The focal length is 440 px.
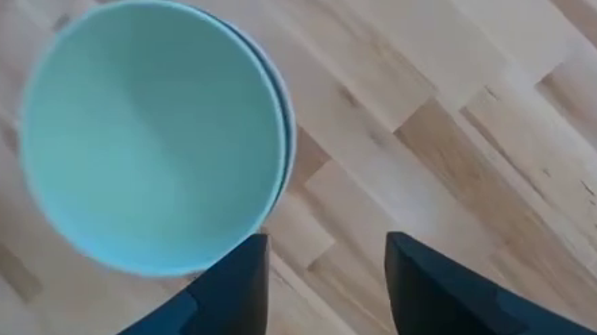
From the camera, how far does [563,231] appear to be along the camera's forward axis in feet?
1.059

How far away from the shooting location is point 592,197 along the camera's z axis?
1.037ft

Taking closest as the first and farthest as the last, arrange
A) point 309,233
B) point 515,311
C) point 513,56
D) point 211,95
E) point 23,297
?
point 515,311 < point 211,95 < point 513,56 < point 309,233 < point 23,297

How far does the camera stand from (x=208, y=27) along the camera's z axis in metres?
0.229

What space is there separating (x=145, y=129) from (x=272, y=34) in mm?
117

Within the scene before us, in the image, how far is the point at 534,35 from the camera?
303mm

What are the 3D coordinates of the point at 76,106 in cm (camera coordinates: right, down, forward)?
(-13.3, -3.7, 25.9)

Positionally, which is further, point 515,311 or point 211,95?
point 211,95

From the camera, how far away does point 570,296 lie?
33.0 cm

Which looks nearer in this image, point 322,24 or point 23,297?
point 322,24

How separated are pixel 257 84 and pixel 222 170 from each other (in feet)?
0.223

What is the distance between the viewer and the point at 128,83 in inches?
10.68

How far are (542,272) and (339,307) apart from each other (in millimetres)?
156

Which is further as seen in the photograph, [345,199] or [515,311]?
[345,199]

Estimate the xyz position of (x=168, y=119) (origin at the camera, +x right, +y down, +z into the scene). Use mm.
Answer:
(-84, -31, 283)

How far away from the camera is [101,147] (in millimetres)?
274

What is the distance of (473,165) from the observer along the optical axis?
324 millimetres

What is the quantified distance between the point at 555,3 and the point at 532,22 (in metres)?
0.018

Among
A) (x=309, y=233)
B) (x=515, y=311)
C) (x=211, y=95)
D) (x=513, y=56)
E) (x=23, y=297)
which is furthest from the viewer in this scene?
(x=23, y=297)

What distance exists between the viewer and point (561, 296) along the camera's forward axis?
1.086 feet

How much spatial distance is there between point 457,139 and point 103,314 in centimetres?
33.8

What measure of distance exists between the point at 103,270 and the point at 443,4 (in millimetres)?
350

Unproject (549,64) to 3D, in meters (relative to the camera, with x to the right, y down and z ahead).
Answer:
(0.172, -0.071, 0.305)
